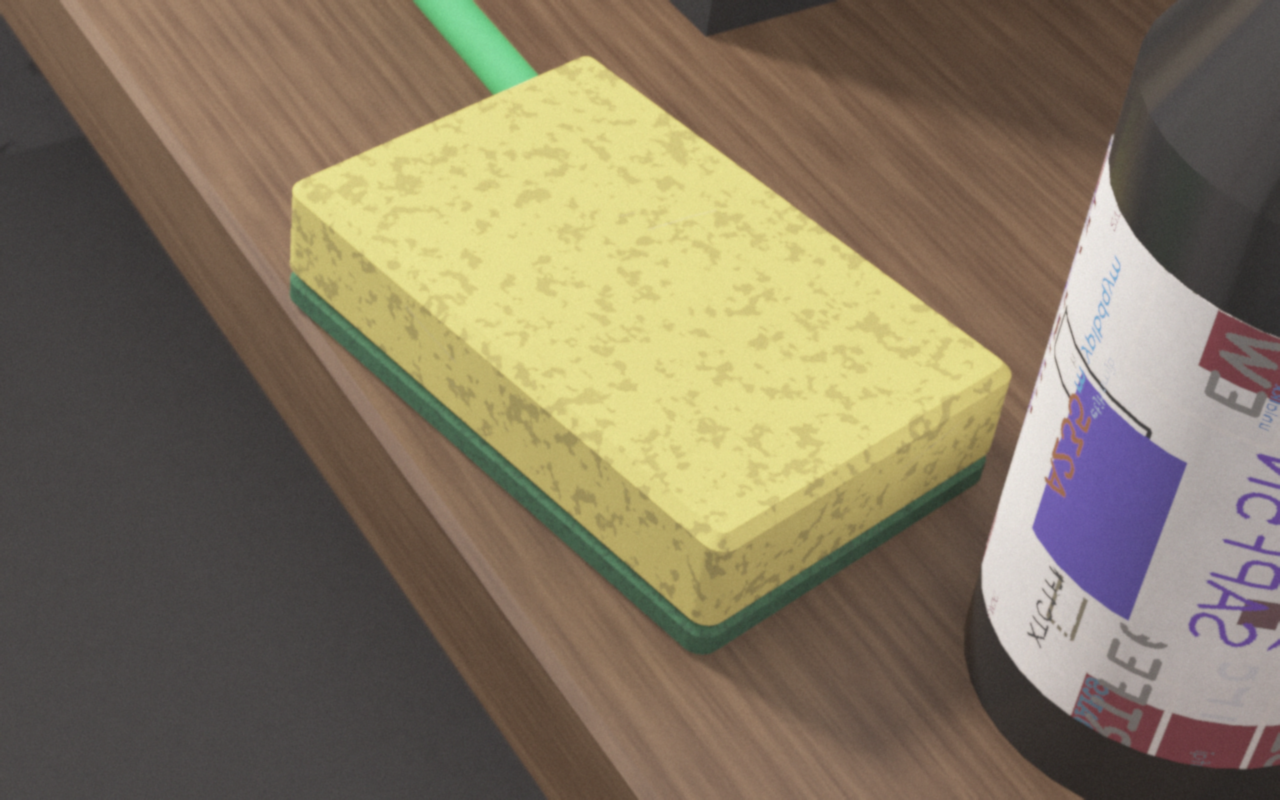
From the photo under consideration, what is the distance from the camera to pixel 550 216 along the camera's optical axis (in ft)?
1.421

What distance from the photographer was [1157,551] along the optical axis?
0.352 meters

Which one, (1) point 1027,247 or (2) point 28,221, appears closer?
(1) point 1027,247

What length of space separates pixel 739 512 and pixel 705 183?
0.081 meters

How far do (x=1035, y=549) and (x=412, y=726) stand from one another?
107.7cm

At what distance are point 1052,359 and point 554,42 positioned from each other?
0.183 metres

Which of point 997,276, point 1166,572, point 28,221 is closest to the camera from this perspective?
point 1166,572

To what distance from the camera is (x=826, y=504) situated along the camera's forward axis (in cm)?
39.7

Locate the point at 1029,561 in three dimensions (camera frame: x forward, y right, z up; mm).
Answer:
(376, 58, -24)

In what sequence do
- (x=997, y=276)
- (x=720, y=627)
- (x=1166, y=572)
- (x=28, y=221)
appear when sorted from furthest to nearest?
(x=28, y=221) → (x=997, y=276) → (x=720, y=627) → (x=1166, y=572)

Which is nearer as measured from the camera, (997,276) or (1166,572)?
(1166,572)

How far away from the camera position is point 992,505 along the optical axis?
43.3 cm

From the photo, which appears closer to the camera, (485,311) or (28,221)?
(485,311)

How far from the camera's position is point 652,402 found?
402 millimetres

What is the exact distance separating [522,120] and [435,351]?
2.18 inches

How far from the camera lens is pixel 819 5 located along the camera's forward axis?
53.8cm

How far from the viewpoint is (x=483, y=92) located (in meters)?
0.502

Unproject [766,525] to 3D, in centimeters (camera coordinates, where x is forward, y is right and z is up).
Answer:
(38.7, 1.9, -1.9)

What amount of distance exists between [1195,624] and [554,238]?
0.432 feet

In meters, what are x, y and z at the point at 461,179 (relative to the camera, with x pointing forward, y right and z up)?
(0.438, -0.031, 0.038)

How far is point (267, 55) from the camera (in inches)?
19.77

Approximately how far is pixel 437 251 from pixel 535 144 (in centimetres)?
3.5

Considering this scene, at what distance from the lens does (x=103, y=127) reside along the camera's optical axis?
510 mm
